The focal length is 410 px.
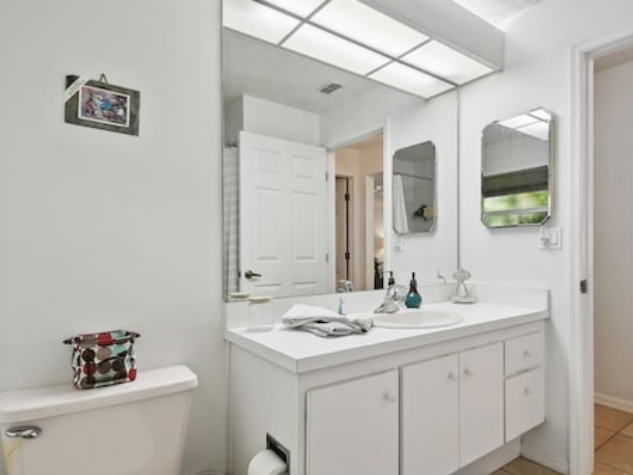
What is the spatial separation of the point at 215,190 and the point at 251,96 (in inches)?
17.7

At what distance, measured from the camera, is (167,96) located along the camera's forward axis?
1.64 meters

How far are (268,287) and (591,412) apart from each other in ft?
5.78

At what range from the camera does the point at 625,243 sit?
8.87 feet

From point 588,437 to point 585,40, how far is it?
6.54 feet

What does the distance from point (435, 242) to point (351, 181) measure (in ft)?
2.41

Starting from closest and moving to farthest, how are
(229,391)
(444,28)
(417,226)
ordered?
(229,391) < (444,28) < (417,226)

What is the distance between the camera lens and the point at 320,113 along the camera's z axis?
6.67 ft

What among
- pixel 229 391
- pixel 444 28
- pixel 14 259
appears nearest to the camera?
pixel 14 259

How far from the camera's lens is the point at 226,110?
1760 millimetres

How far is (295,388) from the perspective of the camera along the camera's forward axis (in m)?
1.25

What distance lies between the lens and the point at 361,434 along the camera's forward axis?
1336 millimetres

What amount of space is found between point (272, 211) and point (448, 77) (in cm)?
142

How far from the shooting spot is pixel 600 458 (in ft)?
6.67

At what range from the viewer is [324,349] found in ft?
4.35

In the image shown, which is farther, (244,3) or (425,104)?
(425,104)

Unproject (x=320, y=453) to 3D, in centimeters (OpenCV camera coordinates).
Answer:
(2, 67, 125)

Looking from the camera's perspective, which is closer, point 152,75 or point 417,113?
point 152,75

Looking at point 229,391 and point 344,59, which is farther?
point 344,59

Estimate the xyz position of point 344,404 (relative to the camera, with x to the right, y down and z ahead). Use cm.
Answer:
(10, 54, 131)

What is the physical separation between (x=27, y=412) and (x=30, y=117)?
2.88ft

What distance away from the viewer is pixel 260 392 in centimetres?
146

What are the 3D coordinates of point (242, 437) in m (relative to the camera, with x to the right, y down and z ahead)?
(-0.28, 0.76, 1.58)
